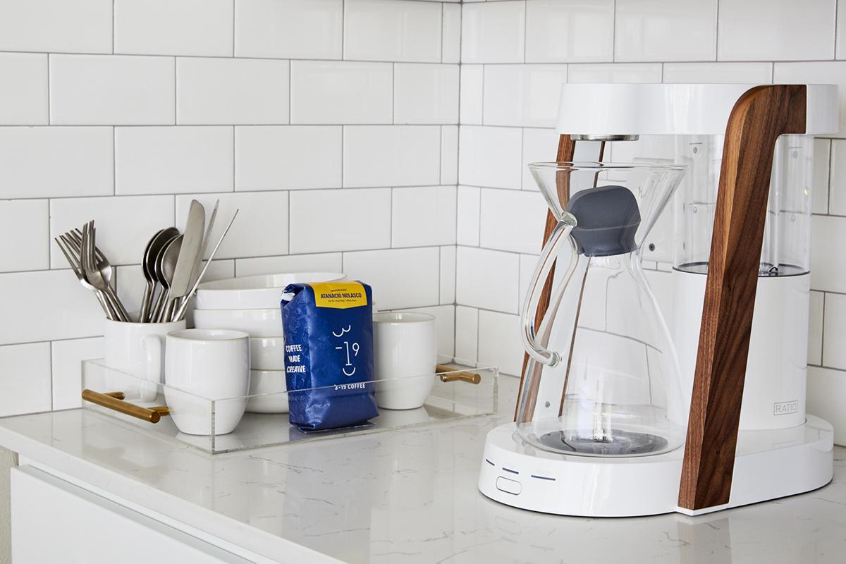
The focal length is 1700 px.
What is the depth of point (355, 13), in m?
1.95
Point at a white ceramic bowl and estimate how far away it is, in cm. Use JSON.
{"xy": [254, 289], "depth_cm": 178.4}
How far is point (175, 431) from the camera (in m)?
1.69
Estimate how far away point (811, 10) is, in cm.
165.3
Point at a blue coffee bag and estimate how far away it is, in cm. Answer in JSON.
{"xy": [330, 354], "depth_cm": 170.4}
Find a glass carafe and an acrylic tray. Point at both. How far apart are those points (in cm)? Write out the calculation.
Glass carafe: pixel (601, 317), depth ≈ 145.3 cm
Acrylic tray: pixel (275, 427), depth ≈ 172.1 cm
Difference in the image plane ≈ 32.4 cm
Depth difference = 172.1 − 145.3 = 26.8 cm
Distance = √(difference in the image plane² + depth difference²) = √(32.4² + 26.8²) = 42.0 cm
